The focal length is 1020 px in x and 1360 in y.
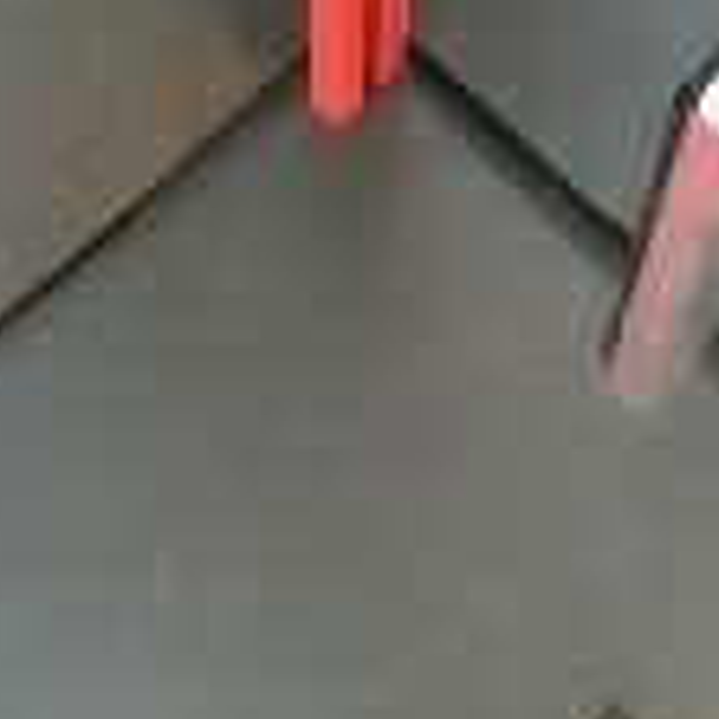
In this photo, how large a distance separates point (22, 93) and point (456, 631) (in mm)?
193

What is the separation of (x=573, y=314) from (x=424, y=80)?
9.8 cm

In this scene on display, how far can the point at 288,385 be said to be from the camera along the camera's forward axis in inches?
13.24

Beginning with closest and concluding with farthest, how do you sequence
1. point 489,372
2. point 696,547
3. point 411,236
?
1. point 696,547
2. point 489,372
3. point 411,236

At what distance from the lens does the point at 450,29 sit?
0.386m

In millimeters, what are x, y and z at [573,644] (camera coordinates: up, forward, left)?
(-62, 299, -62)

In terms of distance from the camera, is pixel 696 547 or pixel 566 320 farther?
pixel 566 320

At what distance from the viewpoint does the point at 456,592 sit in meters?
0.306

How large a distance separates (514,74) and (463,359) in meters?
0.087

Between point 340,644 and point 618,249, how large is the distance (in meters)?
0.150

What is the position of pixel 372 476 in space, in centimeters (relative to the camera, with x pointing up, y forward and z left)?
(-2.7, 32.2, -0.4)

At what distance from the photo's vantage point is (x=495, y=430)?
1.084ft

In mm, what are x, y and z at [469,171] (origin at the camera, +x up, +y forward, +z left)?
(53, 379, -41)

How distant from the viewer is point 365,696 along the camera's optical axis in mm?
292

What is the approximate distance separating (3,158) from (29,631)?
11.8 cm

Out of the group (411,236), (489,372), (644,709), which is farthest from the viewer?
(411,236)

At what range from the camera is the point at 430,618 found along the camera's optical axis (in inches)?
11.90

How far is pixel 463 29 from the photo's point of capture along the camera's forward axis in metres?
0.383

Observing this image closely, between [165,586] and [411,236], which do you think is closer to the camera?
[165,586]

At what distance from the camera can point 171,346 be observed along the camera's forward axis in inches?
13.48

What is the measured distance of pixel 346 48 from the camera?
36.5 centimetres

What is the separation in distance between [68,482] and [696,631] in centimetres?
19.4
